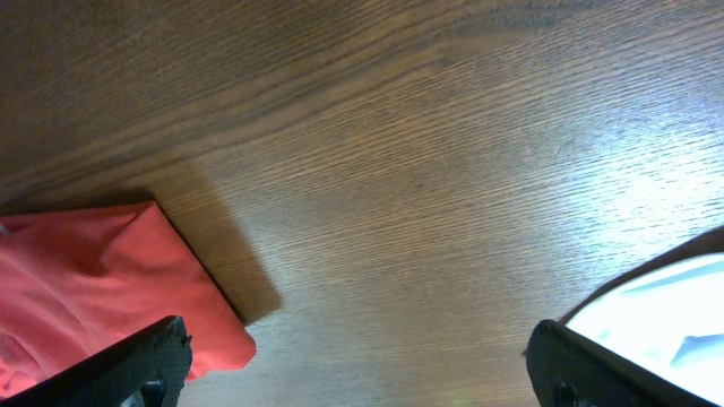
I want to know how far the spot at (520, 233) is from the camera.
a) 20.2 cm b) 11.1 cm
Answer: a) 20.2 cm
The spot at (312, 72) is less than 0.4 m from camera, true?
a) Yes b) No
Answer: a) Yes
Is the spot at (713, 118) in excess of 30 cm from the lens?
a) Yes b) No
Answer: b) No
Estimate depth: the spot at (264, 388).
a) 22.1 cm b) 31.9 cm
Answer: b) 31.9 cm
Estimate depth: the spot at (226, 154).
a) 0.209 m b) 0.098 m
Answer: a) 0.209 m
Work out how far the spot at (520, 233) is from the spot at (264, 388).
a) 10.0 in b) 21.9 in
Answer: a) 10.0 in
